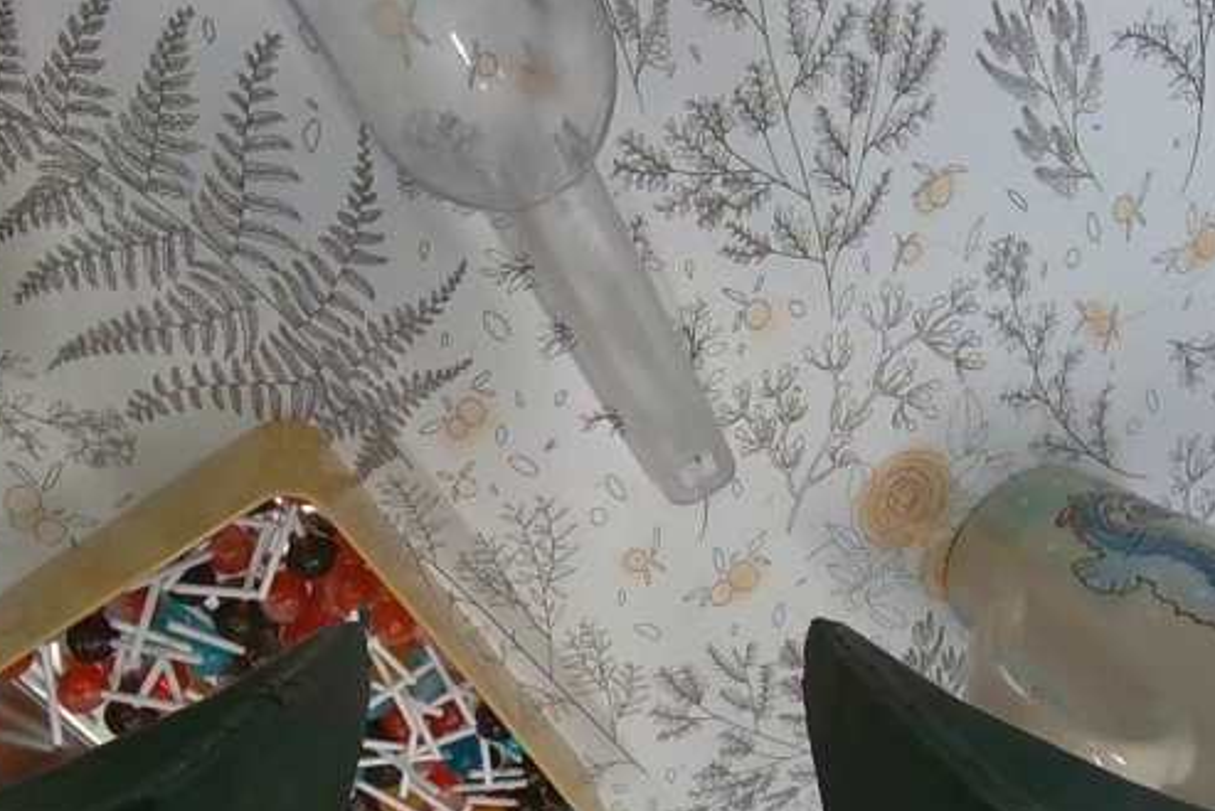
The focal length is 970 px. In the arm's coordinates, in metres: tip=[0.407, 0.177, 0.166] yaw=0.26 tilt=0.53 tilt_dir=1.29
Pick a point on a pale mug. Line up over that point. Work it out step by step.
Pale mug: pixel (1144, 642)
Spot straight below the gripper: (440, 380)
Gap right in the picture ≈ 0.186 m
Gap up in the picture ≈ -0.068 m
Picture right, in the arm's axes = (cos(yaw), sin(yaw)) = (cos(0.26), sin(0.26)) = (0.966, 0.257)
Picture up, in the arm's axes = (-sin(yaw), cos(yaw)) = (-0.257, 0.966)
Move = gap right × picture right + gap up × picture up = 0.186 × (0.966, 0.257) + (-0.068) × (-0.257, 0.966) = (0.197, -0.018) m
Goal = tip + move = (0.407, 0.177) + (0.197, -0.018) = (0.604, 0.159) m
Distance to move = √(0.197² + (-0.018)²) = 0.198 m
Lined up before the move (within 0.02 m)? 0.198 ≥ 0.02, so no
